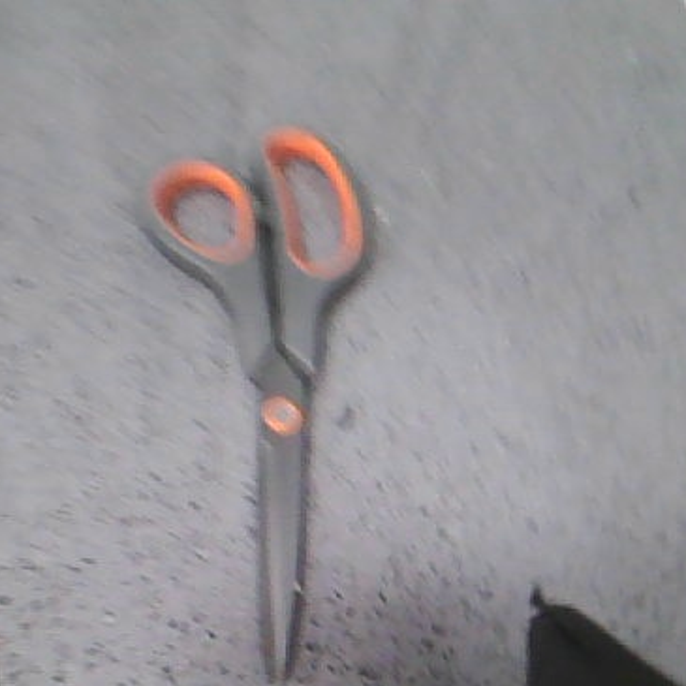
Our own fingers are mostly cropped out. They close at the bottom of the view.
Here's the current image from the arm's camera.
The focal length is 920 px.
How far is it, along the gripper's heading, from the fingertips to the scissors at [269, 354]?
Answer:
7.5 in forward.
